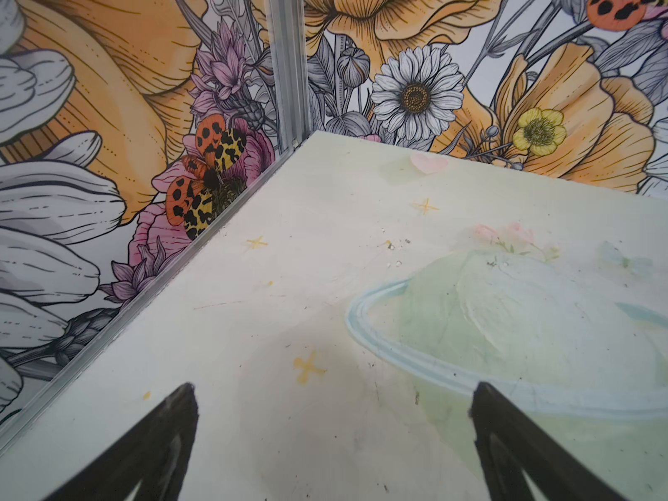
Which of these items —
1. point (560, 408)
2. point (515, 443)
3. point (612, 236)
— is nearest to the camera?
point (515, 443)

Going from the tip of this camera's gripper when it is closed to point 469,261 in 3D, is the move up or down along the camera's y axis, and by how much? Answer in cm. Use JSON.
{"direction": "up", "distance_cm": 3.8}

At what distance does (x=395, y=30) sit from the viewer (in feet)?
1.156

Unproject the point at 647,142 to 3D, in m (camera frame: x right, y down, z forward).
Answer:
(0.367, -0.117, 0.319)

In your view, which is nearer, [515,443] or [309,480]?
[515,443]

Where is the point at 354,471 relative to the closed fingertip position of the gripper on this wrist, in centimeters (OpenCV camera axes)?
(1.2, 7.4, 7.4)

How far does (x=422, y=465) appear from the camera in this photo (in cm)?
17.1

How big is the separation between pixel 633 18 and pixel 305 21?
36.8cm

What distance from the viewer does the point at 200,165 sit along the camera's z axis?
32.7cm

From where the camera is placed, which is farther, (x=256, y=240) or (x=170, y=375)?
(x=256, y=240)

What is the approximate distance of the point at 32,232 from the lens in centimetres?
20.8

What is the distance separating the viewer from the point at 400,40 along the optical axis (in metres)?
0.357

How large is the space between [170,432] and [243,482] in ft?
0.388

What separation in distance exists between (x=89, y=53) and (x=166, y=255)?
0.589 feet

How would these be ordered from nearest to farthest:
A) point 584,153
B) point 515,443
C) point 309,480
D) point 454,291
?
point 515,443 → point 309,480 → point 454,291 → point 584,153

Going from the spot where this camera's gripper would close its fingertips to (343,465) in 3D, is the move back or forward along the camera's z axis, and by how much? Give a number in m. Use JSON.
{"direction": "forward", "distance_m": 0.077}

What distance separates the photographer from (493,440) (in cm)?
8.6

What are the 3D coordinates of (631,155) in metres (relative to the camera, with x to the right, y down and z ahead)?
(0.362, -0.108, 0.332)

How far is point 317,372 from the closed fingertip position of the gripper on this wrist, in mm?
119

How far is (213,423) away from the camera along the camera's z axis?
0.618 ft

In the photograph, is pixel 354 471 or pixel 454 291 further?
pixel 454 291

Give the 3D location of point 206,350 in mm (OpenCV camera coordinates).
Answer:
(-99, 72, 222)

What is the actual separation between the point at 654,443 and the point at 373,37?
449 millimetres

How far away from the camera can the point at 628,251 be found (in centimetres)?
28.0

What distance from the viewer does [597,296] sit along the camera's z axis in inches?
9.71

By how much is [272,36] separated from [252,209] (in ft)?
0.751

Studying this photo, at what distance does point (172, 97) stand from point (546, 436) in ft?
1.135
